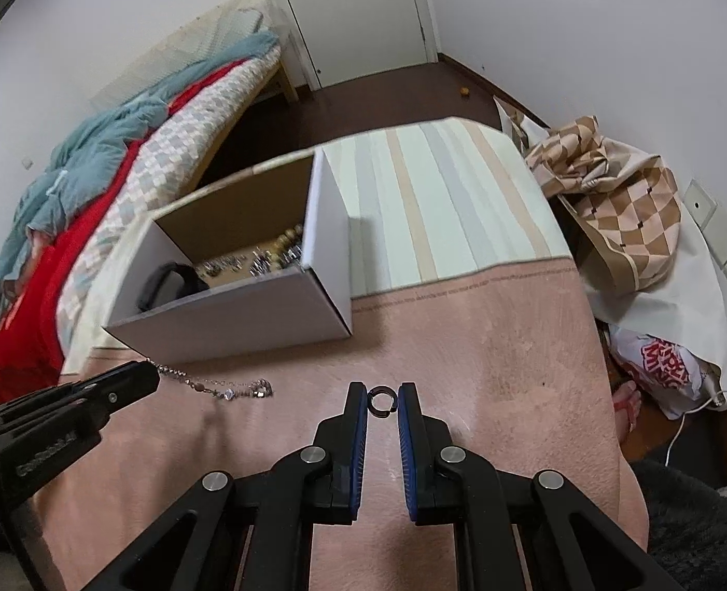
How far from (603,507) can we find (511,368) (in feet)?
0.332

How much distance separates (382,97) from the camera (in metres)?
1.563

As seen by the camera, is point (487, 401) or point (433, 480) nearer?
point (433, 480)

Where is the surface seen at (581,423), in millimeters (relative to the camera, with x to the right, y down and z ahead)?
(118, 69, 134)

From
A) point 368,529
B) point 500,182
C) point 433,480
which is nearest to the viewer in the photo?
point 433,480

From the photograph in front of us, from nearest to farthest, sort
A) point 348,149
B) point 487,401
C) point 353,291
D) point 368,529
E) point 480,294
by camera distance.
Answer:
point 368,529 < point 487,401 < point 480,294 < point 353,291 < point 348,149

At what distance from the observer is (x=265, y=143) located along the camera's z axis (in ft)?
5.087

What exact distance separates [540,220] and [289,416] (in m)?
0.231

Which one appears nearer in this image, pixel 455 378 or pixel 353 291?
pixel 455 378

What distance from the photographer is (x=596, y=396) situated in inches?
5.49

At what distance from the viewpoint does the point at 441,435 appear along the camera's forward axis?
88mm

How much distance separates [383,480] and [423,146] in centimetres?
30.2

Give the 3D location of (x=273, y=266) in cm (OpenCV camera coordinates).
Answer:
(-7.1, -2.3, 24.6)

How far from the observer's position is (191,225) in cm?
26.4

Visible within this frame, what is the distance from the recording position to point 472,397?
0.162 meters

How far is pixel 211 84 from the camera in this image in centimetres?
102.9

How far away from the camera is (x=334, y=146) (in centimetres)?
36.1

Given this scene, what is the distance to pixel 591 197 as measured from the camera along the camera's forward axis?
0.536 meters

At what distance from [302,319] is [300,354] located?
3.5cm

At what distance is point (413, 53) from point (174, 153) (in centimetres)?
198.2

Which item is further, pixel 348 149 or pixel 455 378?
pixel 348 149

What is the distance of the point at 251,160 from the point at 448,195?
4.954 feet

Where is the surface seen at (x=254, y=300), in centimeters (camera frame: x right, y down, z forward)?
(-5.9, 0.2, 16.7)
